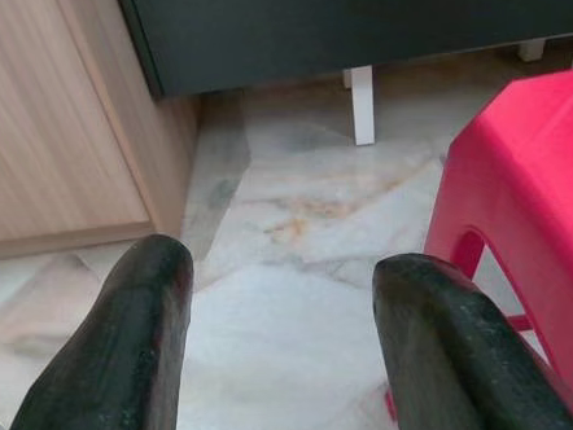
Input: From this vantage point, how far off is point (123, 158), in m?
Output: Around 0.790m
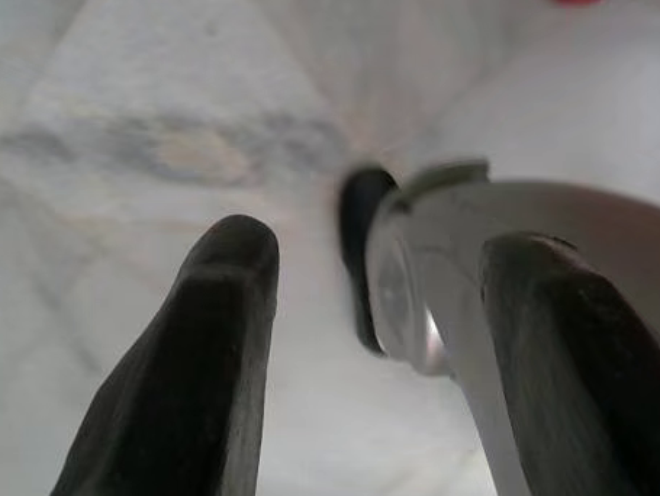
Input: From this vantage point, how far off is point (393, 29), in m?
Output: Around 0.602m
